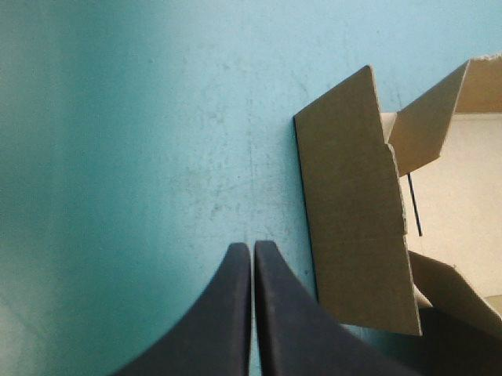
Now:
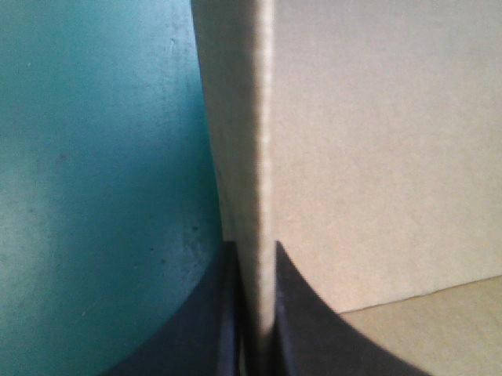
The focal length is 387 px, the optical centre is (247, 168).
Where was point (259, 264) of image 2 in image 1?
moved
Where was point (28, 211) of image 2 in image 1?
[203, 241]
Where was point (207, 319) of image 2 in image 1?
on the gripper
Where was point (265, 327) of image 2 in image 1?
moved
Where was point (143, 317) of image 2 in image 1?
hidden
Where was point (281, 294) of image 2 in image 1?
on the gripper
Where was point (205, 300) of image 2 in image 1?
on the gripper
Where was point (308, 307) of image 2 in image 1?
on the gripper
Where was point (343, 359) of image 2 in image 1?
on the gripper
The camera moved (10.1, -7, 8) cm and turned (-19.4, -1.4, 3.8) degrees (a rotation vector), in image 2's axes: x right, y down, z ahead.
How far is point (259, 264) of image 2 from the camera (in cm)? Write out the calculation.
Same point in image 1: it moved, so can't triangulate
Depth by eye ≈ 9.3 cm
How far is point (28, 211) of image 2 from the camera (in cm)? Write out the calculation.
Same point in image 1: (203, 241)
Lens distortion: small
With the camera's turn undone = (203, 241) rotated by (19.4, 1.4, -3.8) degrees = (213, 111)
Parallax in x = 213 − 28 = 185 px
Pixels from centre = 213 − 247 = -34 px
Depth = (focal length × move right − pixels from centre × move ahead) / parallax = (387 × 10.1 − (-34) × 8) / 185 = (3908.7 − (-272)) / 185 = 4180.7 / 185 = 22.6 cm
